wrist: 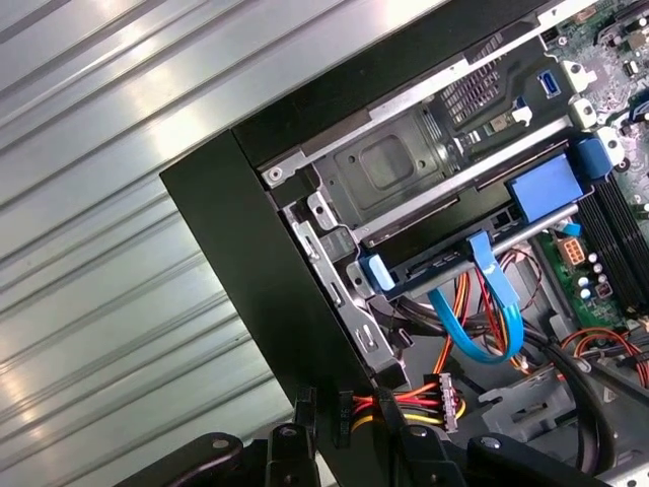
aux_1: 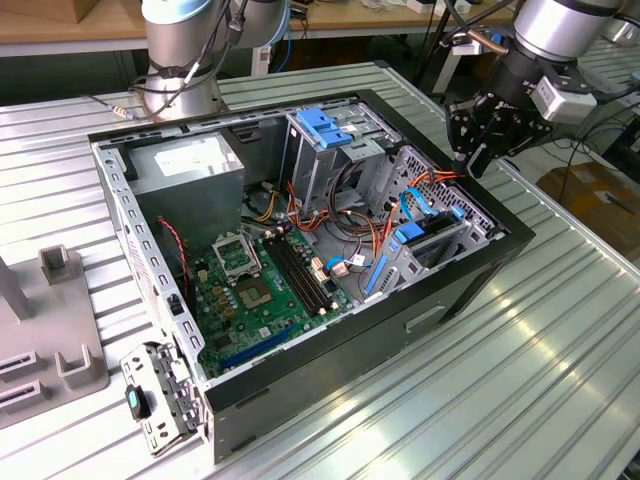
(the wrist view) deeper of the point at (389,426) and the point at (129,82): the point at (129,82)
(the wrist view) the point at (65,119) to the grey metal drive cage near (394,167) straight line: 28.1 centimetres
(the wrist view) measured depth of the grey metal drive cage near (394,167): 32.7 centimetres
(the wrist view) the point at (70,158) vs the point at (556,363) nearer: the point at (556,363)
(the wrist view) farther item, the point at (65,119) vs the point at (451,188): the point at (65,119)
